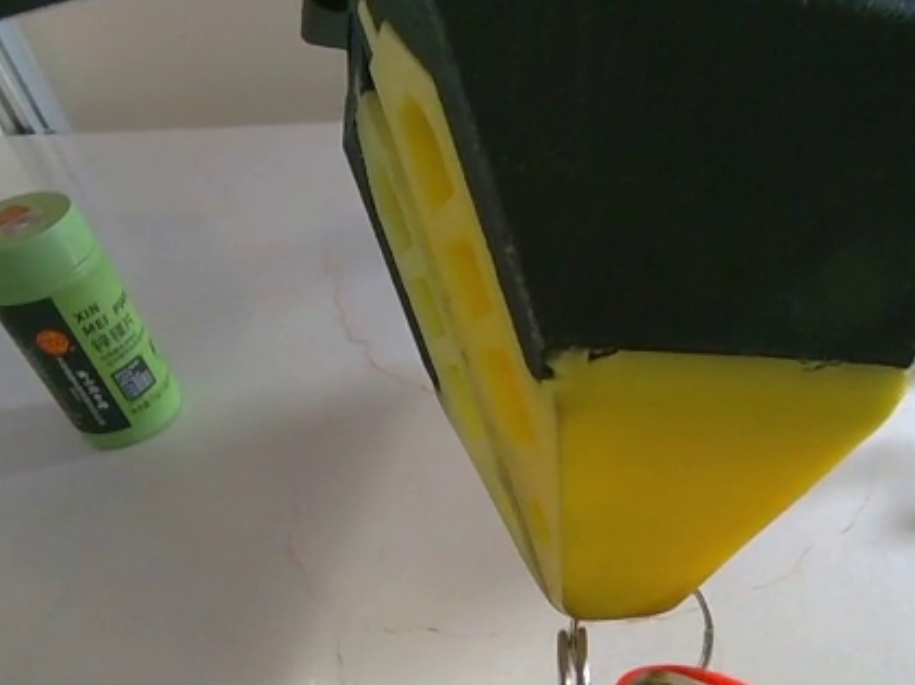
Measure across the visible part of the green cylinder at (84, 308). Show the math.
Real size ≈ 4.9 cm
Edges: (22, 353), (119, 285)
Size in pixels = √((119 − 22)² + (353 − 285)²) = 118 px
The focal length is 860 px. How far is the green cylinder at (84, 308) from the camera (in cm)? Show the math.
Depth = focal length × real size ÷ size in pixels = 860 × 4.9 ÷ 118 = 35.7 cm
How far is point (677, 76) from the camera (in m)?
0.064
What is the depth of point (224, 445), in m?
0.394
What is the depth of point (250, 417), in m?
0.407
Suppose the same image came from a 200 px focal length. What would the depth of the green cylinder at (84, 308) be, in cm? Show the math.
Depth = focal length × real size ÷ size in pixels = 200 × 4.9 ÷ 118 = 8.3 cm
